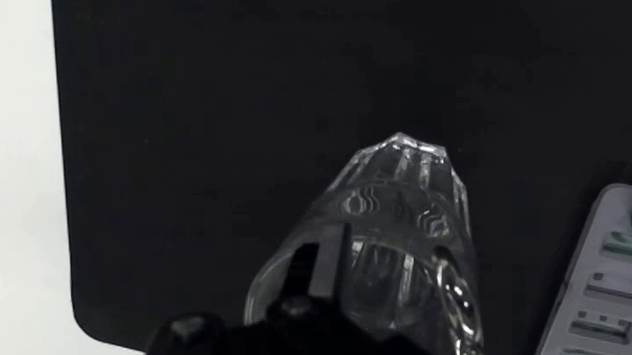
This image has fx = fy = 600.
Of pixel (95, 224) and pixel (194, 76), the more distant from the viewpoint is pixel (95, 224).
The camera depth at pixel (273, 225) is 33.0 centimeters.
From the viewpoint of this photo, pixel (522, 311) is 31.2 centimeters away.
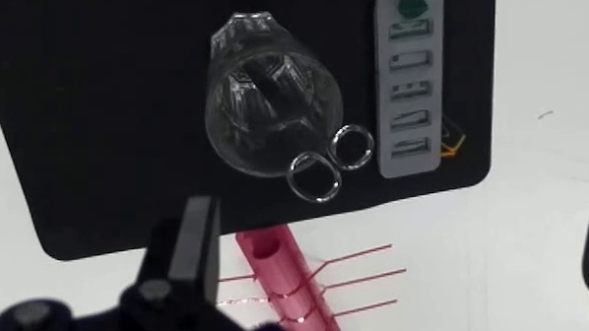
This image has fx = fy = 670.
Of pixel (574, 288) and pixel (503, 36), the more distant from the viewpoint is pixel (574, 288).
The camera depth at the grey slotted strip located at (409, 80) is 50.8 centimeters.
From the viewpoint of this photo, pixel (102, 255) is 54.5 centimeters away.
